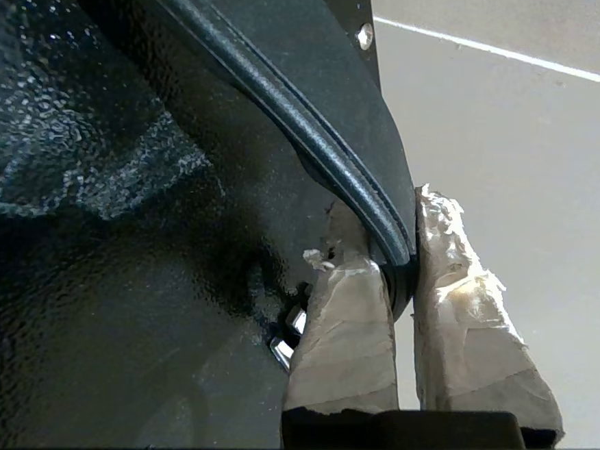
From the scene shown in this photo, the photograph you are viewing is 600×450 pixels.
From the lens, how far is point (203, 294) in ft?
0.42

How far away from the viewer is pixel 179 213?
11.6 cm

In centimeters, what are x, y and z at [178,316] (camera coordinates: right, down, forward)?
(-3.2, 2.4, 12.3)

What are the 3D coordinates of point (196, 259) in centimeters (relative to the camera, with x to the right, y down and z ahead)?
(-2.8, 0.9, 12.4)

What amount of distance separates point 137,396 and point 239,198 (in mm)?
59

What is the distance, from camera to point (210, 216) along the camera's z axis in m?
0.12

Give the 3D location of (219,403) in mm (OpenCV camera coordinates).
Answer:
(-26, 58, 146)

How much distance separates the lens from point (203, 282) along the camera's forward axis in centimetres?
12.8

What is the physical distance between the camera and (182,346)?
12.6cm

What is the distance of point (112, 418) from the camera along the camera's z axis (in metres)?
0.11

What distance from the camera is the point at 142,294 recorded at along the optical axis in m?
0.11

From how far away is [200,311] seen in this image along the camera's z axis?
5.07 inches

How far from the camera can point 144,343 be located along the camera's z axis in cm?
11.5
